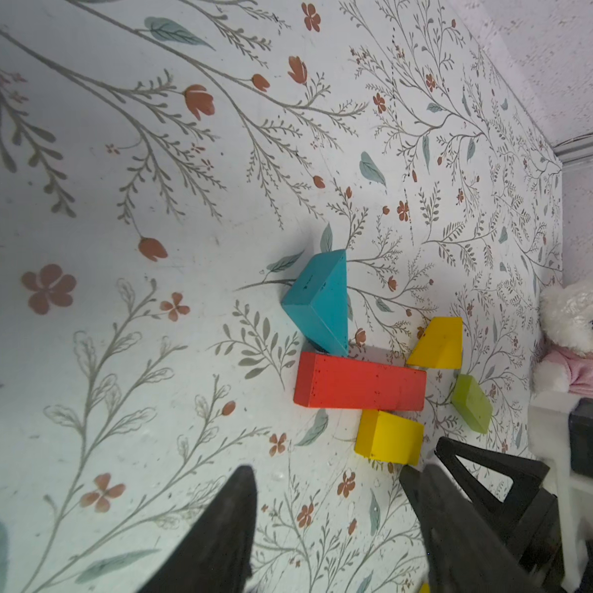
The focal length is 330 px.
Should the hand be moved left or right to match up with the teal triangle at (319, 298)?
left
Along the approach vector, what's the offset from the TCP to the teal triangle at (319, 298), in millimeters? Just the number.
94
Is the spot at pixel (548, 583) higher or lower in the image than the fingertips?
lower
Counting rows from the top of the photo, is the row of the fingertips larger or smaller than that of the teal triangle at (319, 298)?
larger
